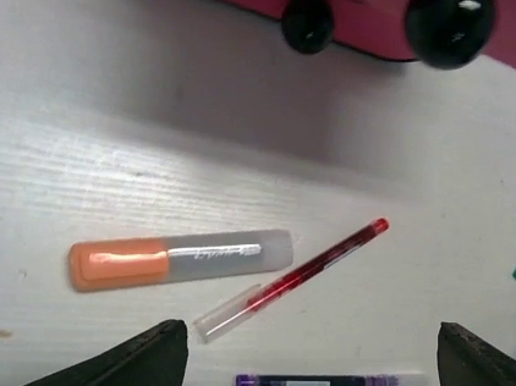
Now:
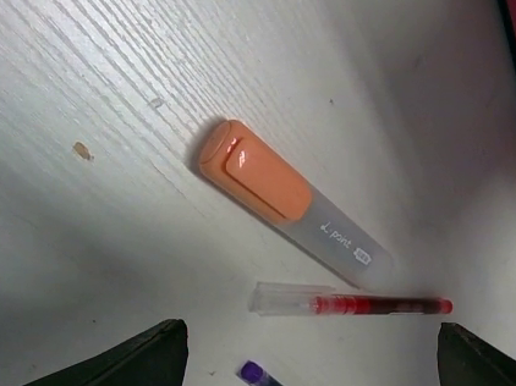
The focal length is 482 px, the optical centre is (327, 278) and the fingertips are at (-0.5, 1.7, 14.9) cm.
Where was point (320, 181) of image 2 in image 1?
[178, 226]
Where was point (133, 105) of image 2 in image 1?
[9, 284]
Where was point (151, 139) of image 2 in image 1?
[37, 294]
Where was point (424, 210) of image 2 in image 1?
[288, 176]
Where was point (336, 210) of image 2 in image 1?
[201, 236]
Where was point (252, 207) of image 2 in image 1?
[132, 283]
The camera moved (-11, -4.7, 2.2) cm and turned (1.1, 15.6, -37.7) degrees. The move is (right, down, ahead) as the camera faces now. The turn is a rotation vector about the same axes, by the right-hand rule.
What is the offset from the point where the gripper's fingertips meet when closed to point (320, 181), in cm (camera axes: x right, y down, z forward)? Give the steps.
In image 1: (178, 226)
Lens distortion: small
Corrected for the turn = (178, 226) rotated by (-1.1, -15.6, 37.7) degrees = (99, 95)
Disparity in x = 99 - 320 = -221 px
Pixels from centre = 99 - 327 = -228 px
Depth = (focal length * move right - pixels from centre * move ahead) / disparity = (482 * (-11) - (-228) * 2.2) / (-221) = (-5302 - (-501.6)) / (-221) = -4800.4 / (-221) = 21.7 cm
Right of the camera = (x - centre x) * depth / focal length = (320 - 327) * 21.7 / 482 = -0.3 cm
Down from the camera = (y - centre y) * depth / focal length = (181 - 278) * 21.7 / 482 = -4.4 cm
Offset = (right, down, depth) - fingertips = (-0.3, -4.4, 21.7) - (-0.5, 1.7, 14.9) = (0.2, -6.1, 6.8) cm
Would the fingertips close on that exact spot? no
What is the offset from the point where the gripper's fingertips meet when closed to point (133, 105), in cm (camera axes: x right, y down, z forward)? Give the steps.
In image 1: (9, 284)
Lens distortion: small
Corrected for the turn = (9, 284) rotated by (-1.1, -15.6, 37.7) degrees = (-131, 3)
Disparity in x = -131 - 133 = -264 px
Pixels from centre = -131 - 327 = -458 px
Depth = (focal length * move right - pixels from centre * move ahead) / disparity = (482 * (-11) - (-458) * 2.2) / (-264) = (-5302 - (-1007.6)) / (-264) = -4294.4 / (-264) = 16.3 cm
Right of the camera = (x - centre x) * depth / focal length = (133 - 327) * 16.3 / 482 = -6.6 cm
Down from the camera = (y - centre y) * depth / focal length = (105 - 278) * 16.3 / 482 = -5.9 cm
Offset = (right, down, depth) - fingertips = (-6.6, -5.9, 16.3) - (-0.5, 1.7, 14.9) = (-6.1, -7.6, 1.4) cm
Would the fingertips close on that exact spot? no
